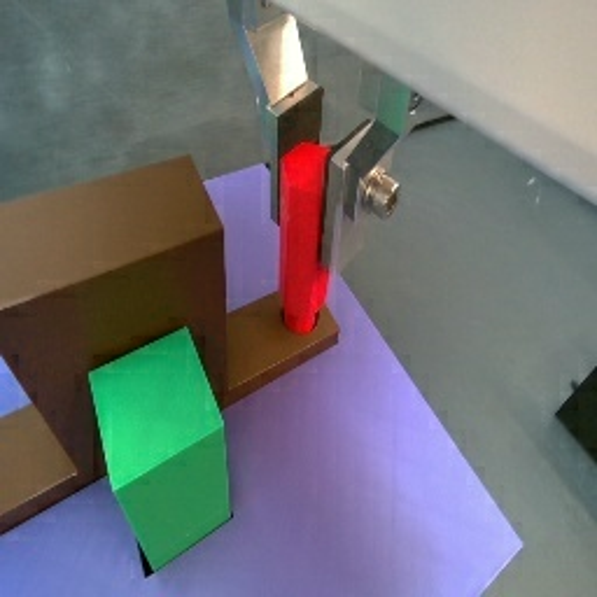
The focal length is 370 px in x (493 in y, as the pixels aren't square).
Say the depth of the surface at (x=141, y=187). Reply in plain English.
The estimated depth of the surface at (x=141, y=187) from the camera is 113 millimetres.
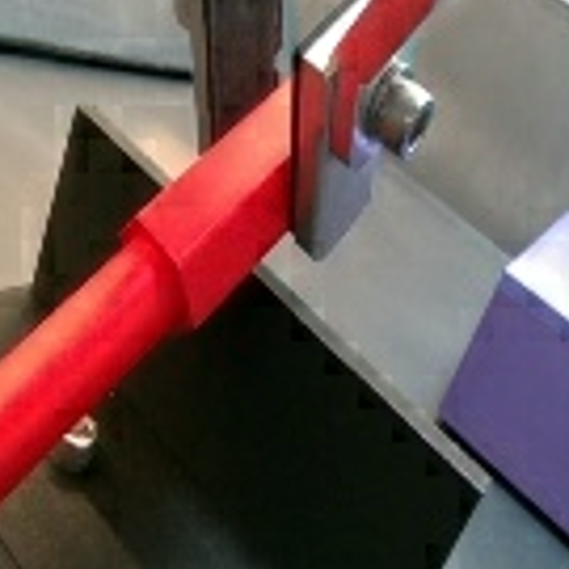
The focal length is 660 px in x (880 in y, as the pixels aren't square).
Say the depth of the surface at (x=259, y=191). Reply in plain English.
The estimated depth of the surface at (x=259, y=191) from the camera is 136 millimetres.
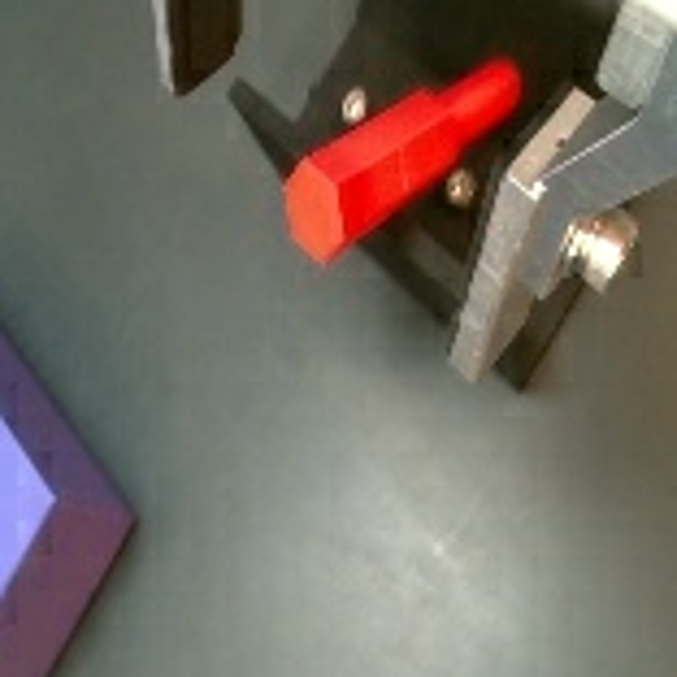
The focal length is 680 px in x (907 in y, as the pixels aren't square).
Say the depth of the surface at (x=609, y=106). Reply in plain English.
The estimated depth of the surface at (x=609, y=106) from the camera is 103 millimetres.
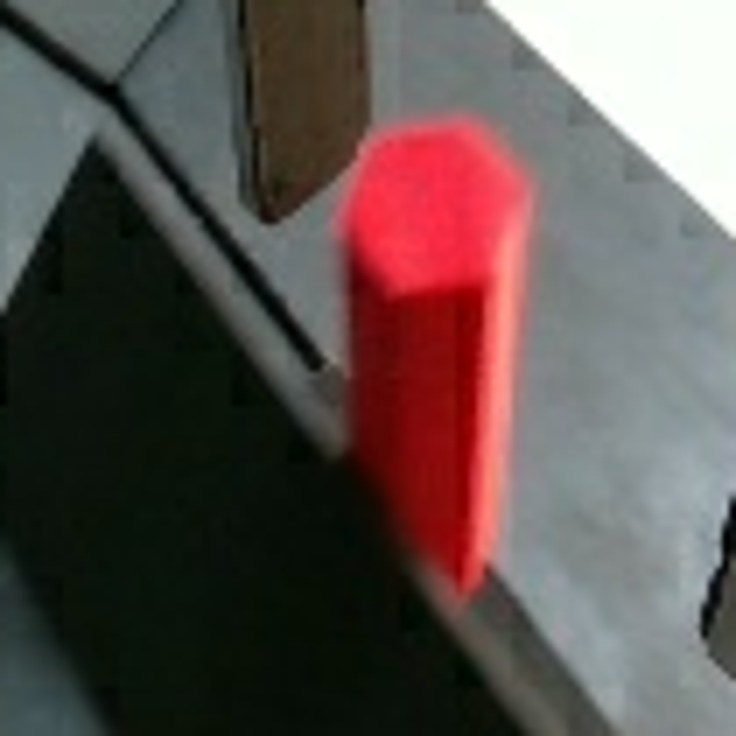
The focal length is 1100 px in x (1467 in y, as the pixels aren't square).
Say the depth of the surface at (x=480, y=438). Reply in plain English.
The estimated depth of the surface at (x=480, y=438) from the camera is 145 millimetres.
